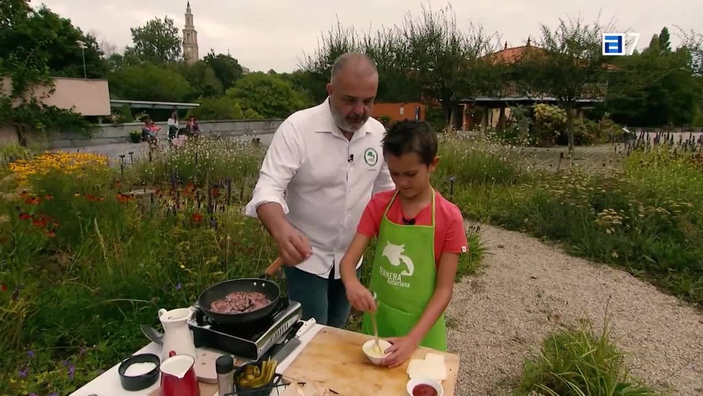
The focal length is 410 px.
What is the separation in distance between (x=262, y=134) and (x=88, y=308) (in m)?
18.1

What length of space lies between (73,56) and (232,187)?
28.3m

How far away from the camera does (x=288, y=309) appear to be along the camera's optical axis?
1.56 meters

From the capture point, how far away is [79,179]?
12.8 ft

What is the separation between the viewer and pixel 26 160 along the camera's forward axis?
5.95 metres

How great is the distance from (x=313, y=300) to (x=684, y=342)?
304cm

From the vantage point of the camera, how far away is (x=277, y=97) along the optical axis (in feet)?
104

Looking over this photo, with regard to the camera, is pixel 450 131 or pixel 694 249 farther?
pixel 450 131

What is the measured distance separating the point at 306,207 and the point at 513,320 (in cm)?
237

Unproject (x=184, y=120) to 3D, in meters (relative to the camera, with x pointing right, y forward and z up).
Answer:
(-10.42, 25.88, 4.86)

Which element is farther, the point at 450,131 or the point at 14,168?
the point at 450,131

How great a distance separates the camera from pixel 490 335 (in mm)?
3305

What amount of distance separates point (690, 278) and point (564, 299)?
1.37 m

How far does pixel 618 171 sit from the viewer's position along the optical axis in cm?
634

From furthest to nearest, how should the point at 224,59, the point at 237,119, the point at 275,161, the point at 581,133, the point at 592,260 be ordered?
the point at 224,59 → the point at 237,119 → the point at 581,133 → the point at 592,260 → the point at 275,161

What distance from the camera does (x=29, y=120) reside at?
15242mm

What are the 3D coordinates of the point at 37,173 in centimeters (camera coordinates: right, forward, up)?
(-300, 396, 23)

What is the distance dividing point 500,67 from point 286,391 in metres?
16.1

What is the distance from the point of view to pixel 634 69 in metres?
12.5

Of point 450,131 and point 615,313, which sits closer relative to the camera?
point 615,313

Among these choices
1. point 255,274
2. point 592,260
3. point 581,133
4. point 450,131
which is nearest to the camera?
point 255,274

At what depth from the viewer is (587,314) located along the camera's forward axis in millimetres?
3598

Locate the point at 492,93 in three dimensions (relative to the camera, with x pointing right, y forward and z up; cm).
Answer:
(559, 1636, 411)
